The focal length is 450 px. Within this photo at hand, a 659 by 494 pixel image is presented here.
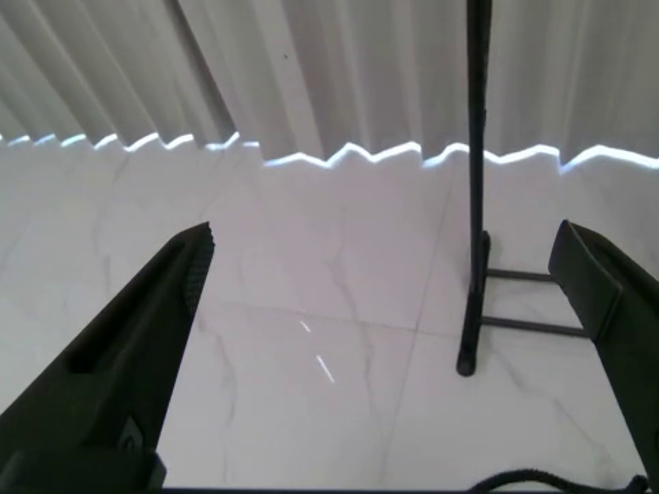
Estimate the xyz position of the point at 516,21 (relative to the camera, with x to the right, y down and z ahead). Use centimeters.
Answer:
(47.8, -57.6, 111.0)

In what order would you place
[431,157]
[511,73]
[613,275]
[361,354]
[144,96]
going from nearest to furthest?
[613,275]
[361,354]
[511,73]
[431,157]
[144,96]

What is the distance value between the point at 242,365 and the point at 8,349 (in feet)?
2.388

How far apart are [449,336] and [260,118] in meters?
0.996

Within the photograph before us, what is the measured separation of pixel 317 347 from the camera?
41.77 inches

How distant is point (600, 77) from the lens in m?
1.142

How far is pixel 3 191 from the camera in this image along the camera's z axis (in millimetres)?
1785

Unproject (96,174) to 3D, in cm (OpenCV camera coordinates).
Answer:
(-87.9, -27.3, 171.8)

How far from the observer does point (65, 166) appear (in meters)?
1.794

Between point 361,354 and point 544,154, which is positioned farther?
point 544,154

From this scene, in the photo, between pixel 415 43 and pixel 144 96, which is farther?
pixel 144 96

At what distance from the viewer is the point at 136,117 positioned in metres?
1.754

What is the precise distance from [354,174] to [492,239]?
19.22 inches

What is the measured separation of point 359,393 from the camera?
966 millimetres

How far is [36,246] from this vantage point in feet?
5.055

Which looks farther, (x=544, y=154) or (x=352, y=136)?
(x=352, y=136)

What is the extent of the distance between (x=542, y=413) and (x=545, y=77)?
34.66 inches

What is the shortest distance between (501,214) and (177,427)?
3.198ft

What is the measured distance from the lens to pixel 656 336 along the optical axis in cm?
14.2

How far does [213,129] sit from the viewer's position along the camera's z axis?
5.459ft

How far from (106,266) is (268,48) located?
838 millimetres

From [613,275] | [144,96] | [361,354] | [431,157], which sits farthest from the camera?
[144,96]

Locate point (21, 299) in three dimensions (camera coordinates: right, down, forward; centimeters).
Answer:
(-94.4, 16.3, 139.4)
